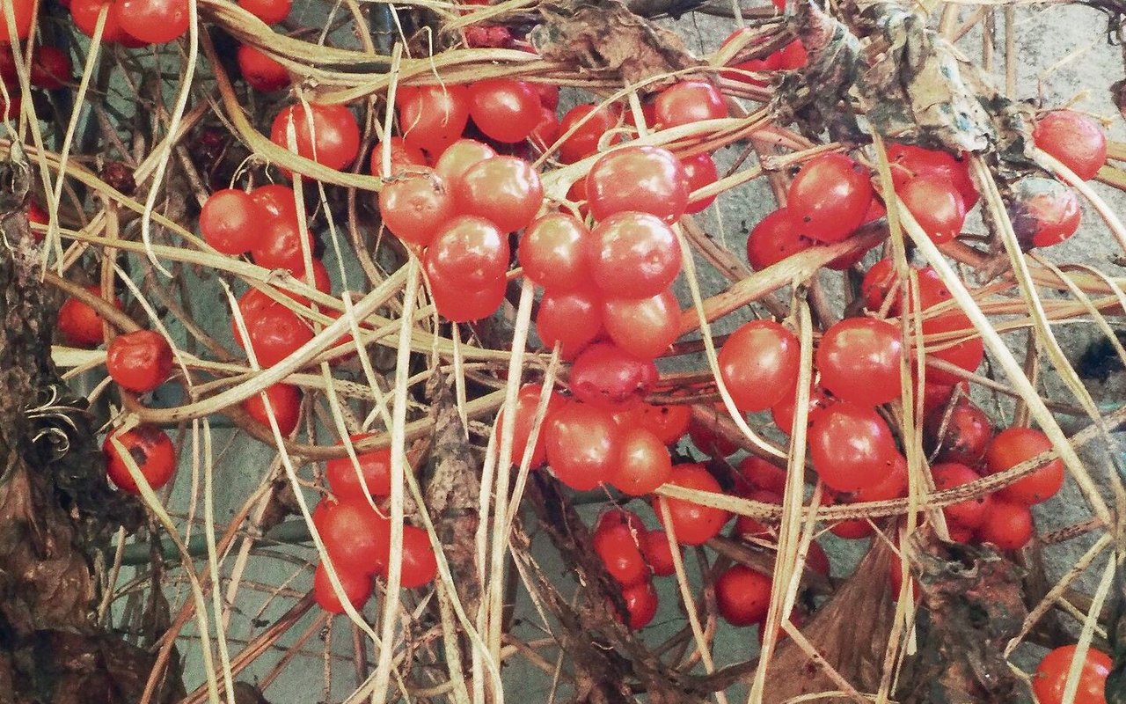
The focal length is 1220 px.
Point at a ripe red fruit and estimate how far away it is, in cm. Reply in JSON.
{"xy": [638, 184], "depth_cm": 14.5}
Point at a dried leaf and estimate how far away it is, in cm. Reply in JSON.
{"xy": [964, 626], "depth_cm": 15.2}
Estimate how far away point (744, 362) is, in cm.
15.2
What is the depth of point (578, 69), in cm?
17.5
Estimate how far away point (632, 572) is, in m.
0.193
